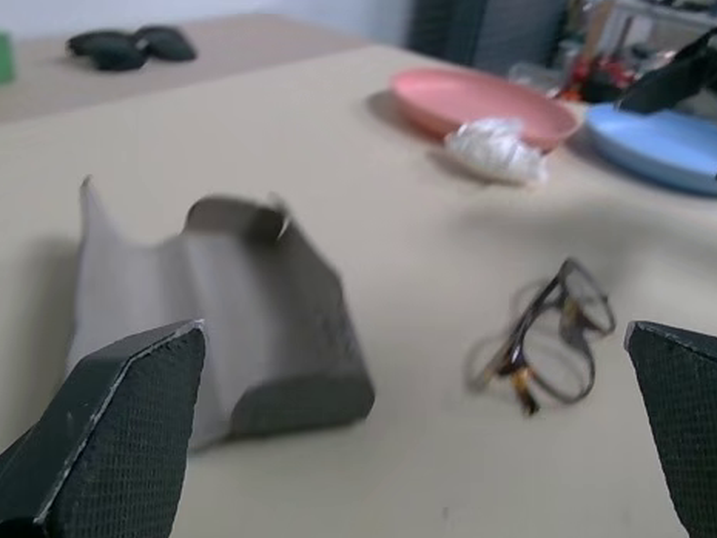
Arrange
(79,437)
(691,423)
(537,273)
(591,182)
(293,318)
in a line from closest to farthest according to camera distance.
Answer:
(79,437), (691,423), (293,318), (537,273), (591,182)

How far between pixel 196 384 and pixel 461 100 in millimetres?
615

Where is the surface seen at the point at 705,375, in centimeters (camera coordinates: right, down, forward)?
(4.7, 1.4, 8.0)

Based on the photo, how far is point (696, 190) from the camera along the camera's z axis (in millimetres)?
544

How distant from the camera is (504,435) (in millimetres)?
249

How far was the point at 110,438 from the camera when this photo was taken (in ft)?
0.221

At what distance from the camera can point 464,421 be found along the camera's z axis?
253 millimetres

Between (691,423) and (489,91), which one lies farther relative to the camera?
(489,91)

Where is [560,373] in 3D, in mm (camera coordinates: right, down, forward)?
(97, 50, 289)

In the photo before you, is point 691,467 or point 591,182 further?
point 591,182

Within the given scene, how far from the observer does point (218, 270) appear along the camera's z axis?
1.034 feet

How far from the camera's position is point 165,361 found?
0.278ft

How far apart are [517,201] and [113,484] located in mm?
432

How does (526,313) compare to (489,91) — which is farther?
(489,91)

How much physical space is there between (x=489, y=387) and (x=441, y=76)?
0.501 metres

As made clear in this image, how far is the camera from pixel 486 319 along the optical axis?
32.0 centimetres

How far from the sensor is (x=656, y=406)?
9.3 centimetres

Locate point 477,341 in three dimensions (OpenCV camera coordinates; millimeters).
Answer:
(59, 36, 303)

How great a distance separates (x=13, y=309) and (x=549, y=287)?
0.898 feet

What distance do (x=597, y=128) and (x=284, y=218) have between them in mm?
442

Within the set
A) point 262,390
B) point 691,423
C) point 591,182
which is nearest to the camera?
point 691,423

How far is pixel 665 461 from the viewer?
91 mm

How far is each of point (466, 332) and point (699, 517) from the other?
0.747 feet
